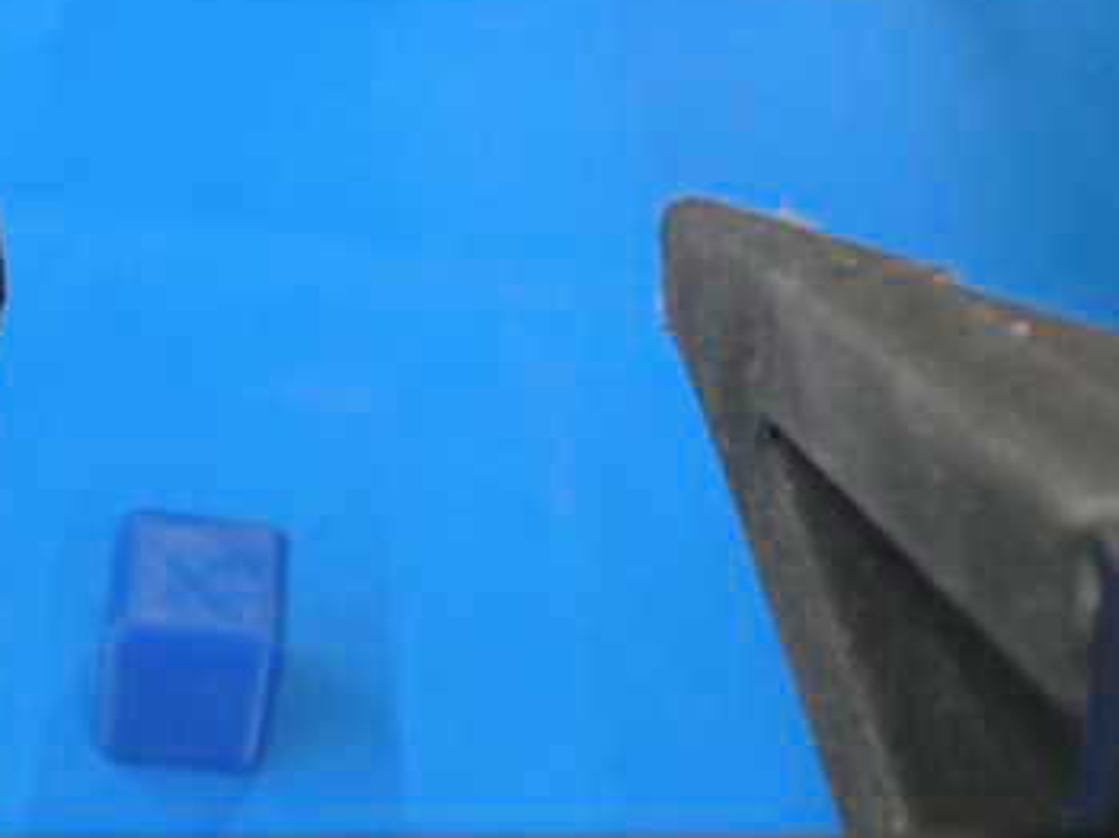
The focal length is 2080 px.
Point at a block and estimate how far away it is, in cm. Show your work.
Position in the image: (196, 634)
Endpoints: (178, 770), (205, 519)
Apparent size = √((205 − 178)² + (770 − 519)²) = 252 px
True size ≈ 5.5 cm
Distance from the camera = focal length × true size / apparent size = 2080 × 5.5 / 252 = 45.4 cm
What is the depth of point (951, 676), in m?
0.12
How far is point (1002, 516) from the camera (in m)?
0.10
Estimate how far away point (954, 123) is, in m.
0.72
